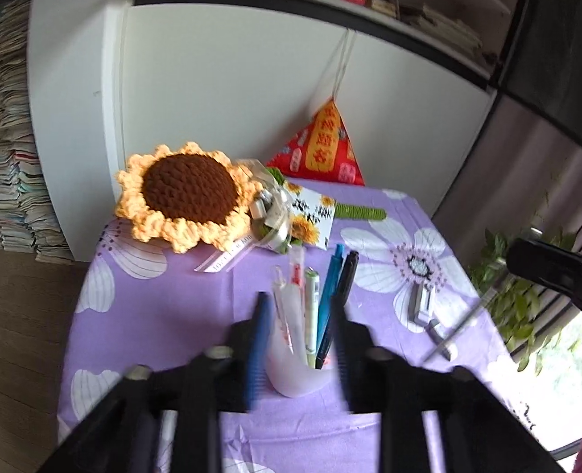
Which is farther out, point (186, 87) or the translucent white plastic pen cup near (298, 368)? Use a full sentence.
Comparing the translucent white plastic pen cup near (298, 368) and point (186, 87), the more distant object is point (186, 87).

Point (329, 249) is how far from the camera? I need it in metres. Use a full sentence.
Point (329, 249) is at a depth of 0.400 meters.

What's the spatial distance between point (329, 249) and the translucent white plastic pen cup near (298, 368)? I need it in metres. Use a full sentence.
Taking depth into account, point (329, 249) and the translucent white plastic pen cup near (298, 368) are 0.235 meters apart.

